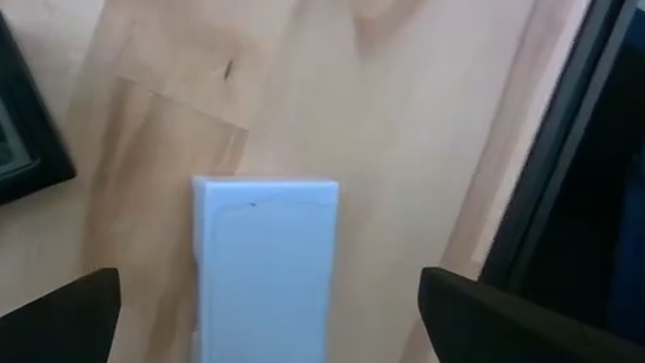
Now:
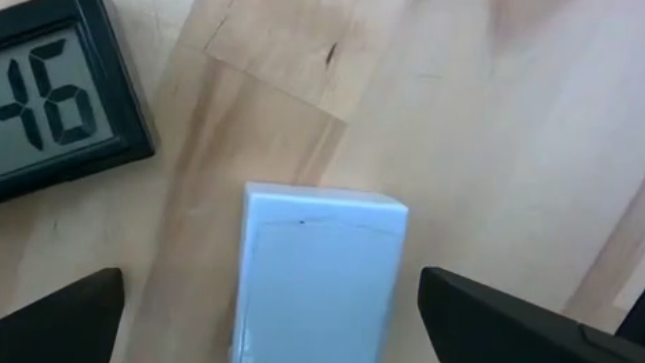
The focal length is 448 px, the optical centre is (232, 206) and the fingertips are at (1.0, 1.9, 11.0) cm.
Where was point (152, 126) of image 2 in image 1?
[68, 148]
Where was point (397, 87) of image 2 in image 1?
[288, 96]
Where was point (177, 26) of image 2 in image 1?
[81, 51]
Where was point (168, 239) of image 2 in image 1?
[93, 257]
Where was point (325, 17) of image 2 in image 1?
[220, 37]
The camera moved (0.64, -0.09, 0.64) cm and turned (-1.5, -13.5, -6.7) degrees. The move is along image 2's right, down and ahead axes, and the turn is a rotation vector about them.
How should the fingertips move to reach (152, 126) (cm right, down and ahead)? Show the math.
In image 1: (68, 148)
Lens distortion: small
Without the rotation = (68, 148) rotated by (1.5, 13.5, 6.7) degrees = (187, 128)
Parallax in x = 187 - 152 = 35 px
Pixels from centre = 187 - 232 = -45 px
Depth = (focal length × move right - pixels from centre × move ahead) / parallax = (448 × 0.64 - (-45) × 0.64) / 35 = (286.72 - (-28.8)) / 35 = 315.52 / 35 = 9.0 cm
Right of the camera = (x - centre x) × depth / focal length = (152 - 232) × 9.0 / 448 = -1.6 cm
Down from the camera = (y - centre y) × depth / focal length = (126 - 206) × 9.0 / 448 = -1.6 cm
Offset = (right, down, depth) - fingertips = (-1.6, -1.6, 9.0) - (1.0, 1.9, 11.0) = (-2.6, -3.5, -2.0) cm
Would closing now pinch that exact spot? no
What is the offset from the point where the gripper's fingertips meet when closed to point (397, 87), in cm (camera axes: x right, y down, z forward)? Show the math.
In image 1: (288, 96)
Lens distortion: small, but the point shifts too little to triangulate reliably
Depth ≈ 9.8 cm
Right of the camera = (x - centre x) × depth / focal length = (397 - 232) × 9.8 / 448 = 3.6 cm
Down from the camera = (y - centre y) × depth / focal length = (87 - 206) × 9.8 / 448 = -2.6 cm
Offset = (right, down, depth) - fingertips = (3.6, -2.6, 9.8) - (1.0, 1.9, 11.0) = (2.6, -4.5, -1.2) cm
Would closing now pinch that exact spot? no
